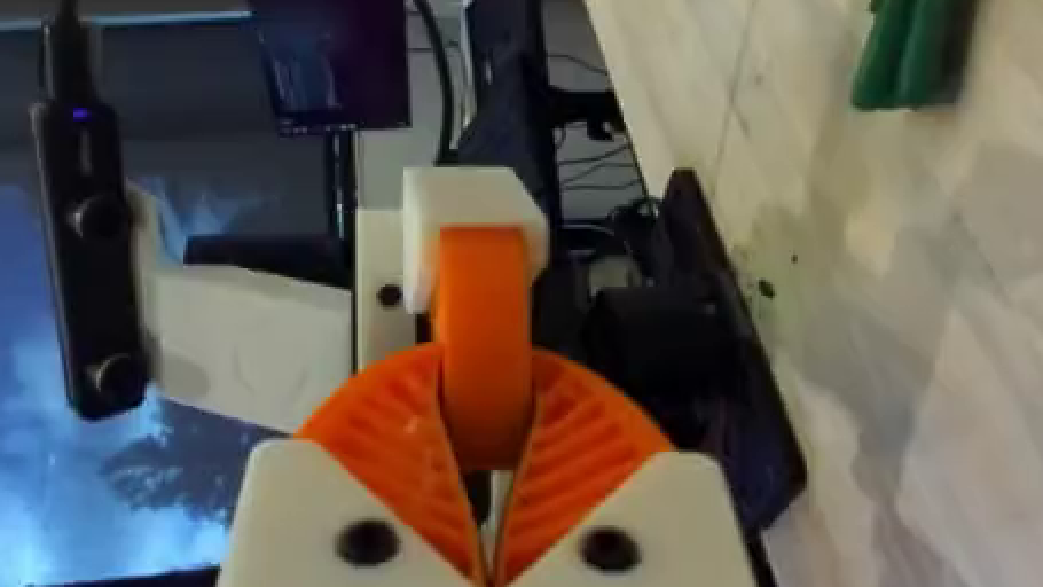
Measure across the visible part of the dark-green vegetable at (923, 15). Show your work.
Physical size ≈ 3.1 cm
Opposite edges: (870, 5), (971, 24)
Size in pixels = √((971 - 870)² + (24 - 5)²) = 103 px
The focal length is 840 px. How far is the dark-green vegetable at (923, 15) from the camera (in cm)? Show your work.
Depth = focal length × physical size / size in pixels = 840 × 3.1 / 103 = 25.3 cm
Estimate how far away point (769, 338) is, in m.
0.408
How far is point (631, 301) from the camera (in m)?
0.442
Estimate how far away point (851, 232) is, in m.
0.331
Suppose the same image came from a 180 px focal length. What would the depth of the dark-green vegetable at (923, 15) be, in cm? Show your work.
Depth = focal length × physical size / size in pixels = 180 × 3.1 / 103 = 5.4 cm
